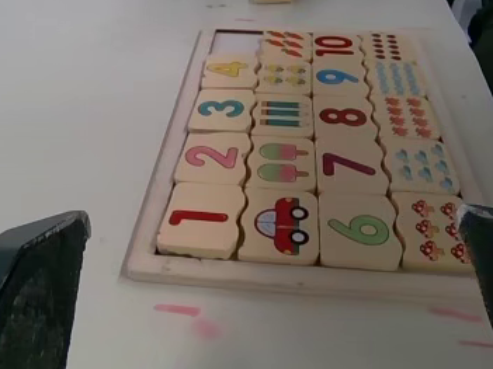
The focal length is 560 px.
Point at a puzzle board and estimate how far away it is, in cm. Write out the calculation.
Pixel: (312, 176)
Edge pixels: (161, 148), (470, 171)
Size in the image = √((470 - 161)² + (171 - 148)²) = 310 px
Physical size ≈ 13.2 cm
Distance from the camera = focal length × physical size / size in the image = 560 × 13.2 / 310 = 23.8 cm
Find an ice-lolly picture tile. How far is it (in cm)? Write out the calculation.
Pixel: (417, 166)
Edge pixels: (384, 163), (453, 166)
Size in the image = √((453 - 384)² + (166 - 163)²) = 69 px
Physical size ≈ 2.9 cm
Distance from the camera = focal length × physical size / size in the image = 560 × 2.9 / 69 = 23.5 cm
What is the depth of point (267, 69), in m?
0.295
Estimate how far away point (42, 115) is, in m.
0.267
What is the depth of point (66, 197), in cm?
22.1
